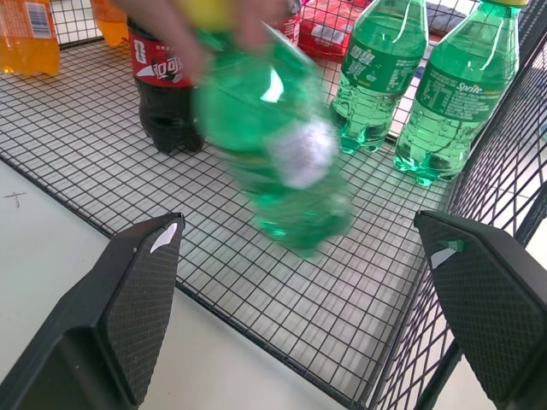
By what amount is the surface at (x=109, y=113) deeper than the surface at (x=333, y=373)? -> 15.8 cm
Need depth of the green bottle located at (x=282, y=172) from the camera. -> 15.7 cm
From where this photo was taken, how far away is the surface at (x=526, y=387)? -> 6.1 cm
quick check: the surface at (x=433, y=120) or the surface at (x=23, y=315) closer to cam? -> the surface at (x=23, y=315)
